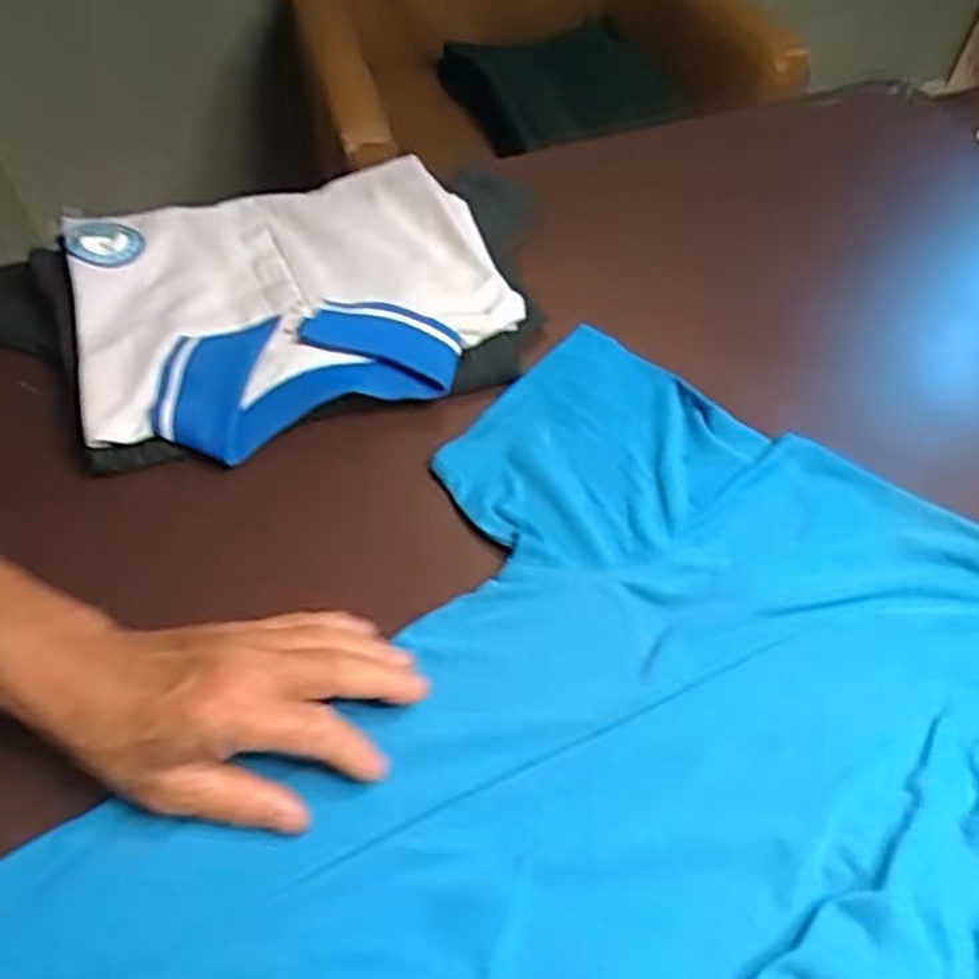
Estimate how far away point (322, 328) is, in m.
0.600
